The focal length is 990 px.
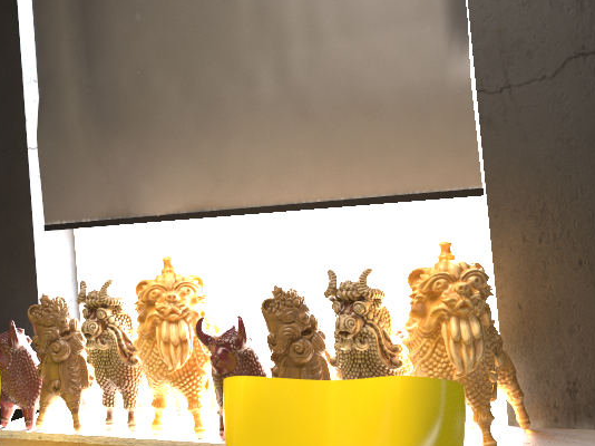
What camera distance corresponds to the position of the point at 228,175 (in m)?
4.16

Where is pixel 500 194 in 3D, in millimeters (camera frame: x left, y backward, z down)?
(-689, -3361, -98)

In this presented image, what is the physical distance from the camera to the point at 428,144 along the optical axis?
371 cm

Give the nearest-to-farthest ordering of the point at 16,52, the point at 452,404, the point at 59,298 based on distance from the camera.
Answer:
the point at 452,404
the point at 59,298
the point at 16,52

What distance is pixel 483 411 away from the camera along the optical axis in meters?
3.04

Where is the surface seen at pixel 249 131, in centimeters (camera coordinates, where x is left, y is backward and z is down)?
(20, -409, -38)

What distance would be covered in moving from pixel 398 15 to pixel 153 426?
179 centimetres

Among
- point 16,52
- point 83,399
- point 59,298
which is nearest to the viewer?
point 59,298

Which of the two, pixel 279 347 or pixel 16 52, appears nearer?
pixel 279 347

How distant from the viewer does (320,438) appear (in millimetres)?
2555

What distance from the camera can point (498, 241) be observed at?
3376 mm

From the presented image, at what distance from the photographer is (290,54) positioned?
3.98 m

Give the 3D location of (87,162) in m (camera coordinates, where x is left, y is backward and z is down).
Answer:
(0.97, -4.53, -0.28)

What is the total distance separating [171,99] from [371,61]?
966mm

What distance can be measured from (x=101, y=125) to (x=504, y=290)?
6.73 ft

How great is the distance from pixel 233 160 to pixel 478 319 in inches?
59.8

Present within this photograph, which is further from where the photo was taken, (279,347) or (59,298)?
(59,298)

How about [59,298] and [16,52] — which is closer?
[59,298]

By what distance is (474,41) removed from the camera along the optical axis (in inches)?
133

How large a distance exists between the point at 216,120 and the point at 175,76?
29 cm

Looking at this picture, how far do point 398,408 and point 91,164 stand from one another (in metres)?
2.52

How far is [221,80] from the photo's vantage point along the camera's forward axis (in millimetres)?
4151

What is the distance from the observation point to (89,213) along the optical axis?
4555mm
